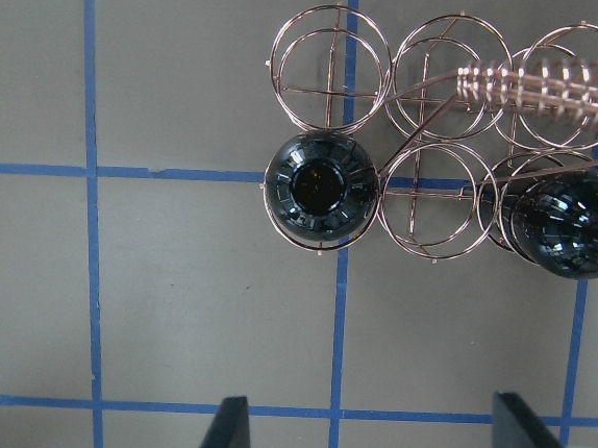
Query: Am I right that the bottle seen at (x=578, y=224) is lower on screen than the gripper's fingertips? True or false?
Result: False.
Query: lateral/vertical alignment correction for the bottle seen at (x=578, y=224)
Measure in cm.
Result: 13.4 centimetres right, 5.3 centimetres up.
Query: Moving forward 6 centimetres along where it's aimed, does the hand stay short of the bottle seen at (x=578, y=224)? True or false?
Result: True.
